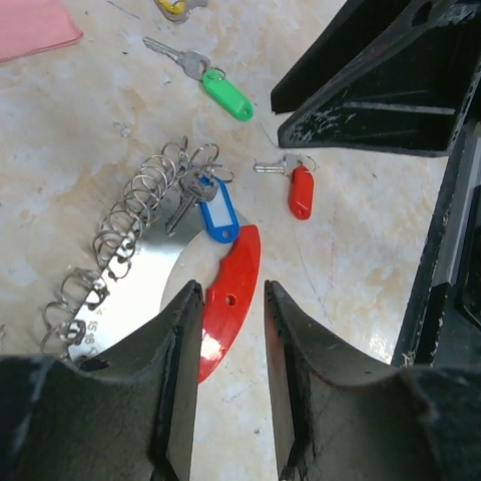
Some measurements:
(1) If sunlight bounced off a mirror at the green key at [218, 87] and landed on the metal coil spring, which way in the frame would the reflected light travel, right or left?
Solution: left
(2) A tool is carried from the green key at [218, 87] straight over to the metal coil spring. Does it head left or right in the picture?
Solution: left
